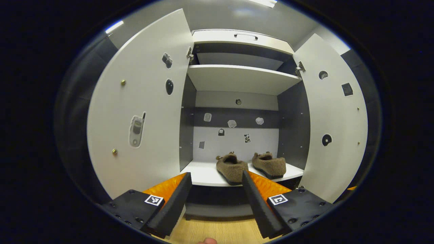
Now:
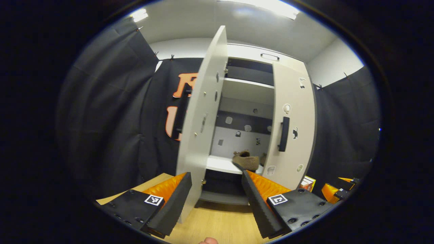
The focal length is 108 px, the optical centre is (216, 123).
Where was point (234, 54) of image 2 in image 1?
[203, 38]
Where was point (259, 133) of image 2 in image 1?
[246, 128]
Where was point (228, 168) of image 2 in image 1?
[209, 179]
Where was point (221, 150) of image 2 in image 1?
[204, 154]
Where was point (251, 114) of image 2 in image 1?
[233, 106]
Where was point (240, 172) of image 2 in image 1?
[226, 183]
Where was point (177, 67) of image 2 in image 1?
hidden
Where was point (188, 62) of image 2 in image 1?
hidden
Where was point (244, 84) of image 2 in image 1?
[217, 69]
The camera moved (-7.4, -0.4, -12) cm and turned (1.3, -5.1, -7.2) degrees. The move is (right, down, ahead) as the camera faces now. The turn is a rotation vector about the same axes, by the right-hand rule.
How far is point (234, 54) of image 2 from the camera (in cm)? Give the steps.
In image 1: (203, 38)
Lens distortion: too large to triangulate
Depth by eye ≈ 47.7 cm
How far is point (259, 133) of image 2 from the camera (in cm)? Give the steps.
In image 1: (246, 128)
Lens distortion: small
Without the rotation = (246, 128) rotated by (-1.3, 5.1, 7.2) degrees = (256, 135)
Parallax in x = 256 - 259 = -3 px, too small to triangulate
Depth by eye ≈ 68.6 cm
